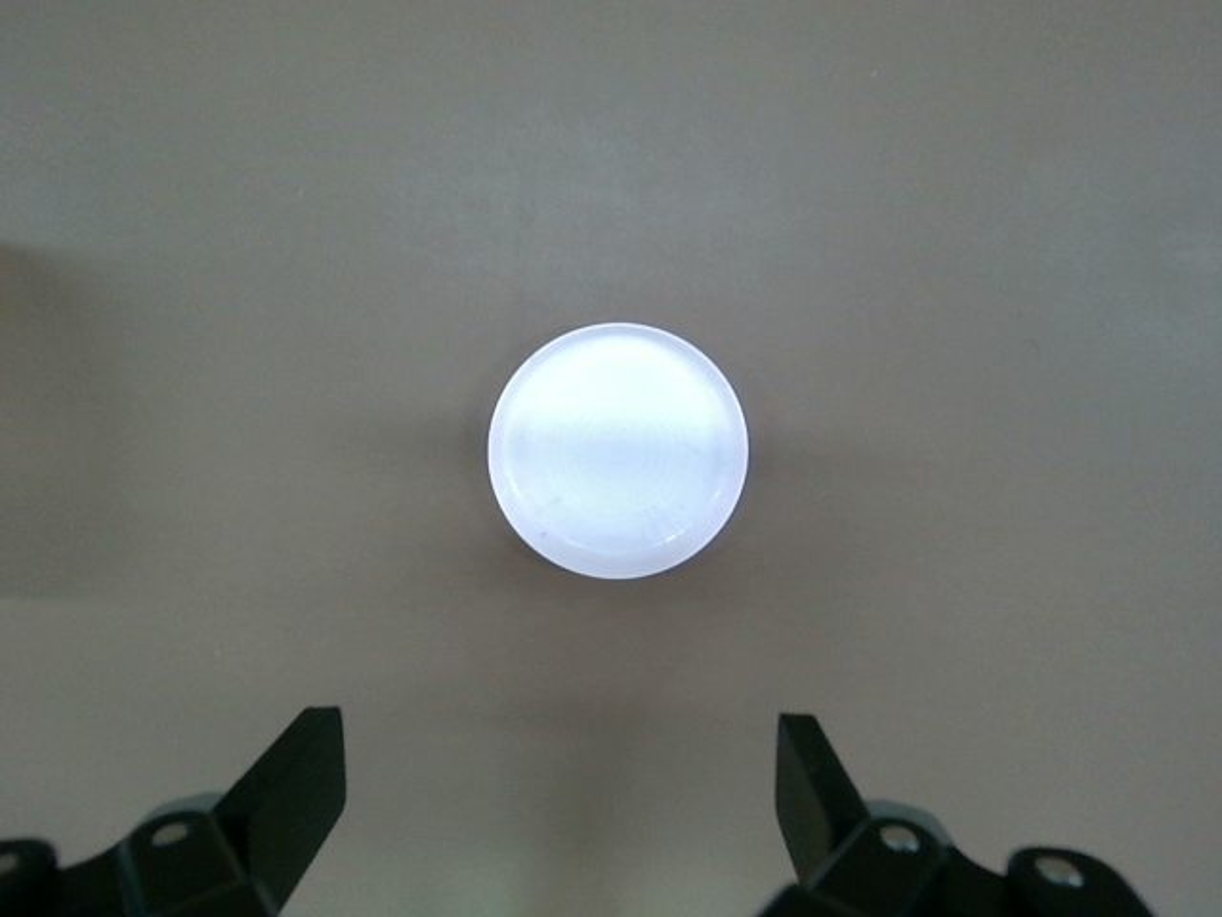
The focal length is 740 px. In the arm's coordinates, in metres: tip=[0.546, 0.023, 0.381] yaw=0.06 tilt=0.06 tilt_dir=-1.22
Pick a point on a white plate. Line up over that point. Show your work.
White plate: at (617, 438)
Spot straight below the gripper: (586, 454)
Gap right in the picture ≈ 0.023 m
Gap up in the picture ≈ 0.012 m
Picture right, in the arm's axes = (cos(yaw), sin(yaw)) = (cos(0.06), sin(0.06)) = (0.998, 0.060)
Picture up, in the arm's axes = (-sin(yaw), cos(yaw)) = (-0.060, 0.998)
Move = gap right × picture right + gap up × picture up = 0.023 × (0.998, 0.060) + 0.012 × (-0.060, 0.998) = (0.022, 0.013) m
Goal = tip + move = (0.546, 0.023) + (0.022, 0.013) = (0.568, 0.036) m
Distance to move = √(0.022² + 0.013²) = 0.026 m
Already lined up (within 0.02 m)? 0.026 ≥ 0.02, so no
